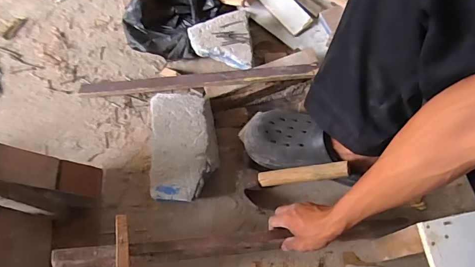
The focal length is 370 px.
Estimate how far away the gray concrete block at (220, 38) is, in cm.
76.1
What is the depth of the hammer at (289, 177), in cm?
68.1
